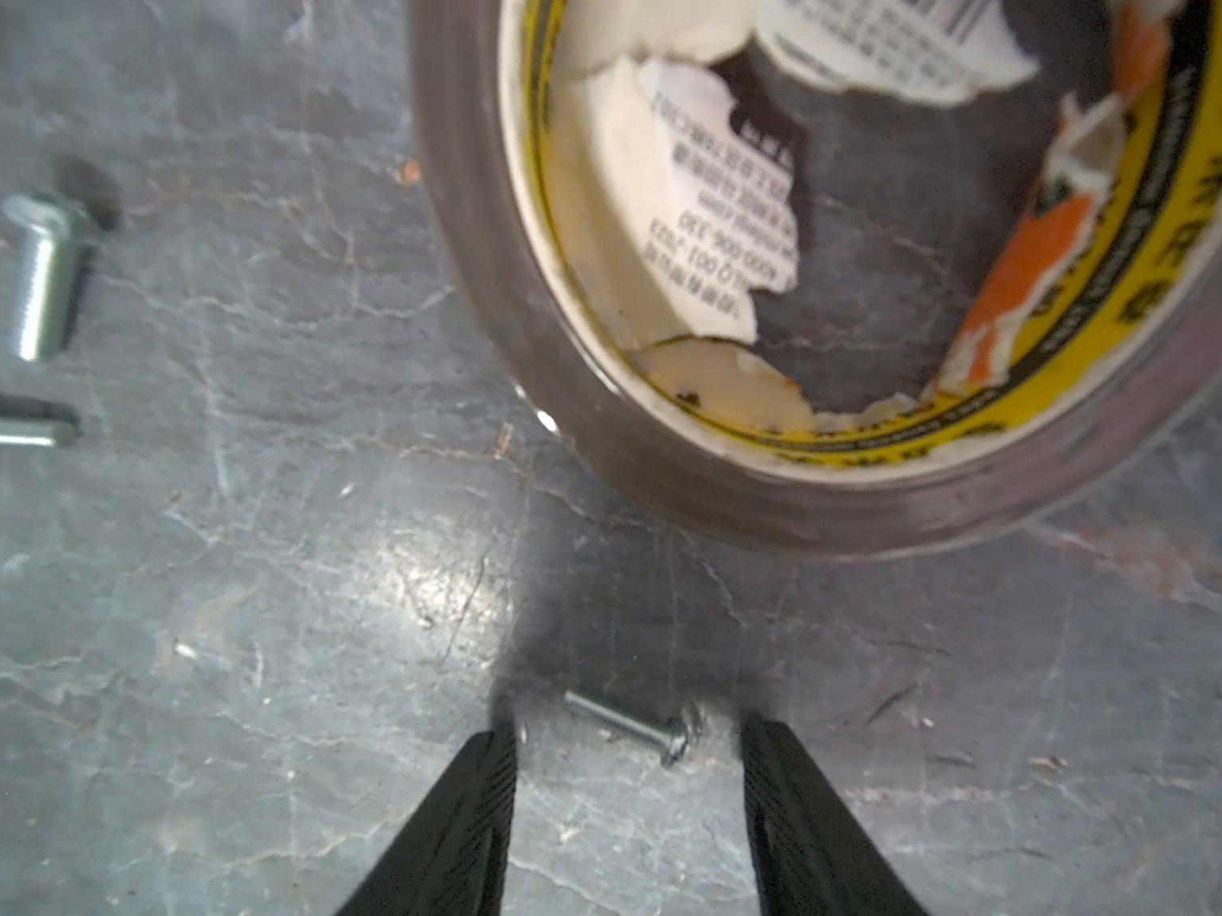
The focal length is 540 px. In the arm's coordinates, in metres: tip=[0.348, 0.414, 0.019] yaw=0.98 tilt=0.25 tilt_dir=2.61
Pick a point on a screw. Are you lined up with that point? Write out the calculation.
Screw: pixel (58, 225)
Where the gripper would land: (631, 752)
Error right in the picture ≈ -0.081 m
Error up in the picture ≈ 0.083 m
Picture right, in the arm's axes = (cos(yaw), sin(yaw)) = (cos(0.98), sin(0.98)) = (0.557, 0.830)
Picture up, in the arm's axes = (-sin(yaw), cos(yaw)) = (-0.830, 0.557)
Move = error right · picture right + error up · picture up = -0.081 · (0.557, 0.830) + 0.083 · (-0.830, 0.557) = (-0.114, -0.021) m
Target = tip + move = (0.348, 0.414) + (-0.114, -0.021) = (0.234, 0.393) m
Distance to move = √((-0.114)² + (-0.021)²) = 0.116 m
Lined up (within 0.02 m)? 0.116 ≥ 0.02, so no
